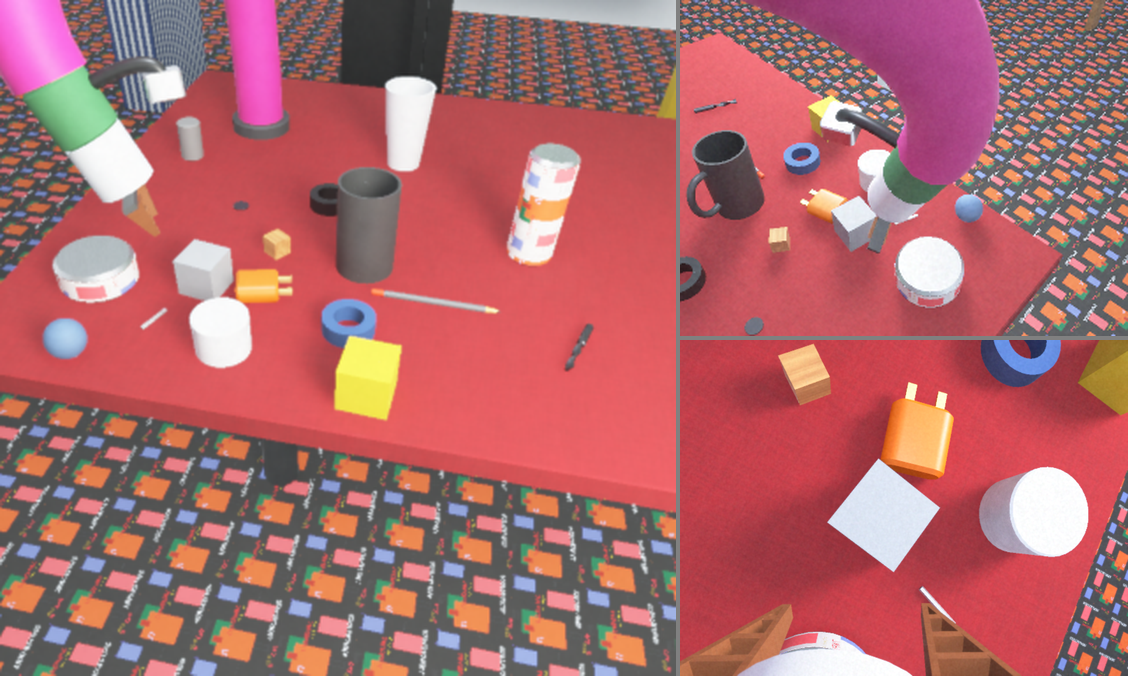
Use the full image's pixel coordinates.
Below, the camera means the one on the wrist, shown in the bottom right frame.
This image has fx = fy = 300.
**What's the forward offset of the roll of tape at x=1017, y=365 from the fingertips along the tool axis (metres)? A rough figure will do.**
0.14 m forward.

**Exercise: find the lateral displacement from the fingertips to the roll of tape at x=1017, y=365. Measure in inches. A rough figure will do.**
Roughly 4 in to the right.

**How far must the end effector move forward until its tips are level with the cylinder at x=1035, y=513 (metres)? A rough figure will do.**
Close to 0.07 m.

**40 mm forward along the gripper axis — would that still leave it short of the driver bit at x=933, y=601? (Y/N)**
Y

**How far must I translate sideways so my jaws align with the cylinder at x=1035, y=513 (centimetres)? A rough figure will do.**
My estimate is 10 cm to the right.

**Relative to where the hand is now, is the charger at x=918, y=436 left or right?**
Right.

